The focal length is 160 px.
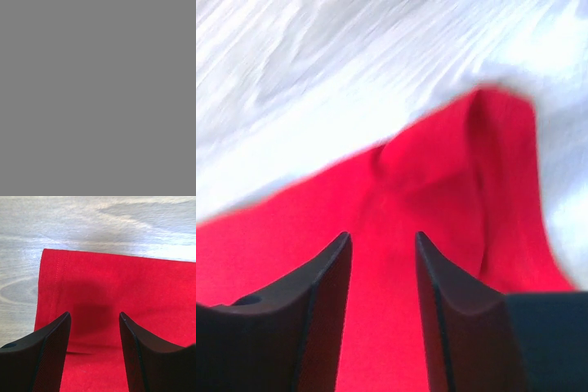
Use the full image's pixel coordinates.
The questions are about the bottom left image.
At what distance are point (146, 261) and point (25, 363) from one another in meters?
0.136

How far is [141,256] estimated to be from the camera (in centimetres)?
15.9

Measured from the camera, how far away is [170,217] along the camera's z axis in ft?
0.498

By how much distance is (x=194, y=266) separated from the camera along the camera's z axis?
0.158 m

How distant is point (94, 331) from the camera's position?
172mm

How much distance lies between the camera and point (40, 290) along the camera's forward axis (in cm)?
16.2

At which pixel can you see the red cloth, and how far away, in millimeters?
(140, 286), 162 millimeters

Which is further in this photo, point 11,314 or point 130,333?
point 11,314

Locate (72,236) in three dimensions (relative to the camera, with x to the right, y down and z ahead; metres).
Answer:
(-0.025, -0.055, 0.154)

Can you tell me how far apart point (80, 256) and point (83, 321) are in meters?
0.067

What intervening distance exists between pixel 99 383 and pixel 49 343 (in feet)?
0.440

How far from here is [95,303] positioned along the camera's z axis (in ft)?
0.541

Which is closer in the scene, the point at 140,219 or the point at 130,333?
the point at 130,333

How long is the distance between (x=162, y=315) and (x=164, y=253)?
0.066 m

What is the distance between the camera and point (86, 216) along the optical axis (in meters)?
0.150

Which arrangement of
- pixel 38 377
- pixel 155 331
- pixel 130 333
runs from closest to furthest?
1. pixel 38 377
2. pixel 130 333
3. pixel 155 331

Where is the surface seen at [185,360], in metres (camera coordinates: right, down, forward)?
(0.021, 0.016, 0.038)

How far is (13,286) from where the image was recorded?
164 millimetres
